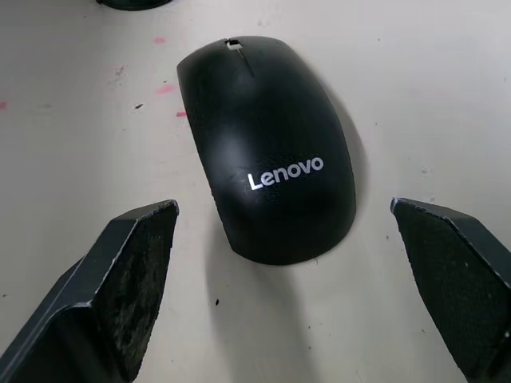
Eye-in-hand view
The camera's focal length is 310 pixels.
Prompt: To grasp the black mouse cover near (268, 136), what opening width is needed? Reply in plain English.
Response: A gripper closing on the black mouse cover near (268, 136) needs an opening of about 2.0 in.

